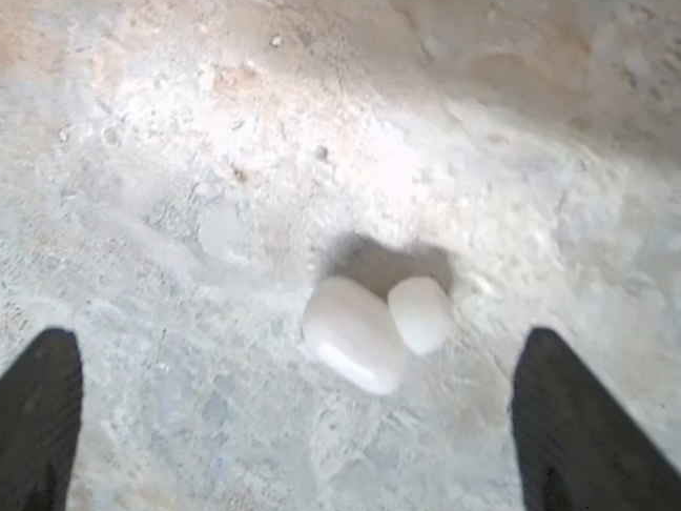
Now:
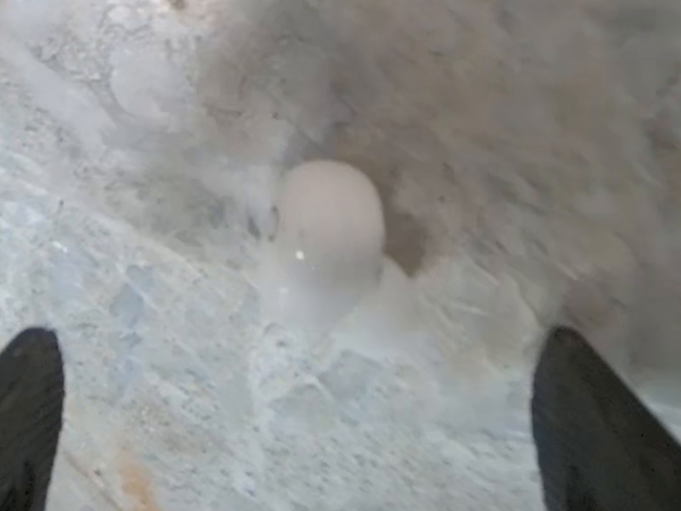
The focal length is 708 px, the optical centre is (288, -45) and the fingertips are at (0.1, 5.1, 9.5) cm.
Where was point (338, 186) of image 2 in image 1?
[360, 296]
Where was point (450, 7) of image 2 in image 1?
[417, 166]
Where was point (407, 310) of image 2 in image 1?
[419, 387]
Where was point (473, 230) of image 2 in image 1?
[456, 319]
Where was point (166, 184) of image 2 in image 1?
[240, 308]
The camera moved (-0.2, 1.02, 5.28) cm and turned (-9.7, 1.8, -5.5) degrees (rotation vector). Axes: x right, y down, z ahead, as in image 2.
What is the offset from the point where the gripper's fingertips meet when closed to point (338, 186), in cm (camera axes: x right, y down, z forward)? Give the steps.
Same point in image 1: (360, 296)
Lens distortion: small, but non-square pixels can throw off triangulation
Estimated depth ~ 9.7 cm
Right of the camera ~ 0.7 cm
Down from the camera ~ 2.9 cm
Offset = (right, down, depth) - fingertips = (0.7, 2.9, 9.7) - (0.1, 5.1, 9.5) = (0.6, -2.2, 0.2) cm
Would the fingertips close on that exact spot? no
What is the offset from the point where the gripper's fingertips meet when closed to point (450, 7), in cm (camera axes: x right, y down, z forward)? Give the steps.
Same point in image 1: (417, 166)
Lens distortion: small
Without the rotation = (417, 166) rotated by (9.7, -1.8, 5.5) degrees = (376, 50)
Parallax in x = 376 - 450 = -74 px
Pixels from centre = 376 - 288 = 88 px
Depth = (focal length * move right - pixels from centre * move ahead) / parallax = (708 * (-0.2) - 88 * 5.28) / (-74) = (-141.6 - 464.64) / (-74) = -606.24 / (-74) = 8.2 cm
Right of the camera = (x - centre x) * depth / focal length = (450 - 288) * 8.2 / 708 = 1.9 cm
Down from the camera = (y - centre y) * depth / focal length = (7 - (-45)) * 8.2 / 708 = 0.6 cm
Offset = (right, down, depth) - fingertips = (1.9, 0.6, 8.2) - (0.1, 5.1, 9.5) = (1.8, -4.5, -1.3) cm
Would the fingertips close on that exact spot? no
